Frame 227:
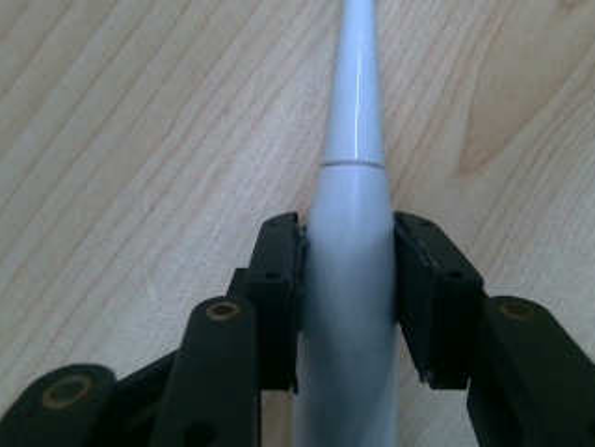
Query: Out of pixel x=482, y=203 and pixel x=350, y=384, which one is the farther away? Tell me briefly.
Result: That would be pixel x=482, y=203.
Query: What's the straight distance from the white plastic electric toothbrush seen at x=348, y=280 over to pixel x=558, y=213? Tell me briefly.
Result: I'd say 7 cm.
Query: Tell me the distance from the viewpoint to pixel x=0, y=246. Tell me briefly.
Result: Roughly 12 cm from the viewpoint.
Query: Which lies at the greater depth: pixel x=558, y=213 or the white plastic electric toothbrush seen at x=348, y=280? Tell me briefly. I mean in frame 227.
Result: It's pixel x=558, y=213.
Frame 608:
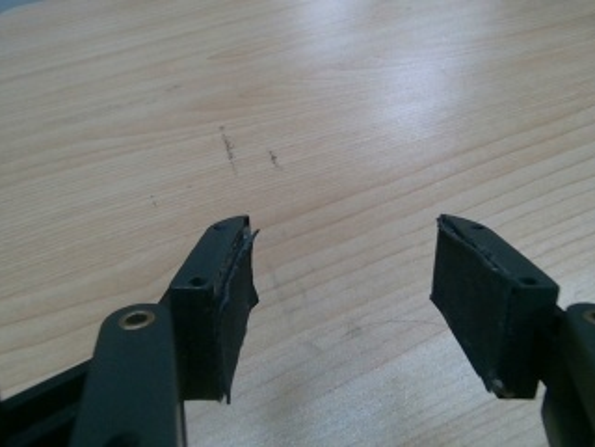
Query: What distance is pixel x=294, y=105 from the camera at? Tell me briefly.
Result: It's about 24 cm away.
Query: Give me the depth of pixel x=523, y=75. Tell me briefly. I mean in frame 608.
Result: It's 24 cm away.
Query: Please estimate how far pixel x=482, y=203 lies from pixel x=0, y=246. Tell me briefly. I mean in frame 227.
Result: I'd say 14 cm.
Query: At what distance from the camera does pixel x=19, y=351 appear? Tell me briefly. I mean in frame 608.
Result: Approximately 16 cm.
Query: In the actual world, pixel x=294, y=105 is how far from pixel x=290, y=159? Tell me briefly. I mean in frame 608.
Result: roughly 5 cm
